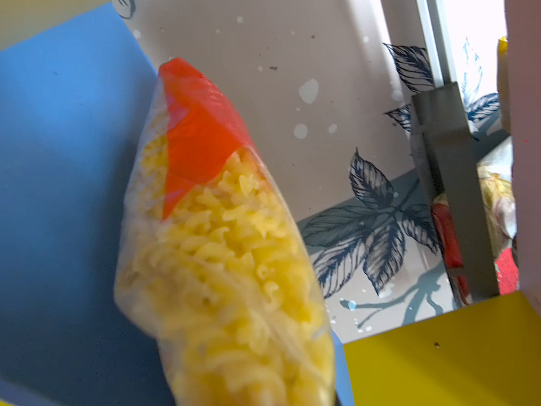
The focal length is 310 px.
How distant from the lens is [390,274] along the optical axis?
0.658m

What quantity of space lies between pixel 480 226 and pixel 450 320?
0.141 metres

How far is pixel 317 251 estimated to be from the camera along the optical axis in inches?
24.62

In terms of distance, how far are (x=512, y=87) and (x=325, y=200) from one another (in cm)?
33.9

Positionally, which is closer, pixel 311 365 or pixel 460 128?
pixel 311 365

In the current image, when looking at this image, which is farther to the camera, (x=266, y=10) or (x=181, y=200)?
(x=266, y=10)

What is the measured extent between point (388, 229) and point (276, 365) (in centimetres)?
57.5

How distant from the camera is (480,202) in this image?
352mm

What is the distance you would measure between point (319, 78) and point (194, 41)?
0.598 feet

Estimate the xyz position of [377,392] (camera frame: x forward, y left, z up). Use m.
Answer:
(0.427, -0.142, -0.231)

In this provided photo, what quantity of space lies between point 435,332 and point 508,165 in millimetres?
233

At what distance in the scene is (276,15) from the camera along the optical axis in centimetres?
40.3

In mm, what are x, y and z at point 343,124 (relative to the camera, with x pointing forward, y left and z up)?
(486, -117, 118)

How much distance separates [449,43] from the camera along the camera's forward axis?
0.366 m

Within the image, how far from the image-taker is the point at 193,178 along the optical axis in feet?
0.308

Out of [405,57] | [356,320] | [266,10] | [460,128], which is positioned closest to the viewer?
[460,128]

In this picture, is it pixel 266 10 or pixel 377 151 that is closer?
pixel 266 10

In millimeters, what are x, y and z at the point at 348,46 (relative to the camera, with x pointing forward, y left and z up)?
(424, -110, 207)

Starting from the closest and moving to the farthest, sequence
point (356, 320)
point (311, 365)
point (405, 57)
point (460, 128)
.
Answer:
point (311, 365) → point (460, 128) → point (405, 57) → point (356, 320)

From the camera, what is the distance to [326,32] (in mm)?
414

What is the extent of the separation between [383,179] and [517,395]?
313 millimetres

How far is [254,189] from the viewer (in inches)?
3.77

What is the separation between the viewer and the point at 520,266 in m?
0.384
